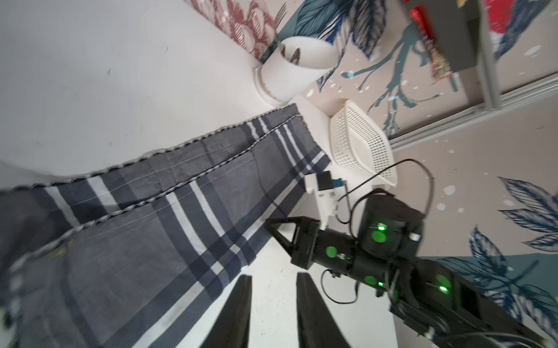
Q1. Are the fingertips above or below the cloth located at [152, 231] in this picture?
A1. The fingertips appear below the cloth located at [152, 231] in the picture.

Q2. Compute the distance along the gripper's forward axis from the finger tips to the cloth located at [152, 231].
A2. The approach depth from the fingertips to the cloth is about 5.8 inches.

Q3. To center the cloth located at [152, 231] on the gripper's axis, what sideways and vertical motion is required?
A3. The alignment correction needed for the cloth located at [152, 231] in the gripper's frame is 6.9 inches to the left and 4.3 inches down.

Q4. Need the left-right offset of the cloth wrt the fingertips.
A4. The left/right gap between the gripper fingers and the cloth measures 6.9 inches to the left.

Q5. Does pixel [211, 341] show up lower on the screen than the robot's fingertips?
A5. Yes.

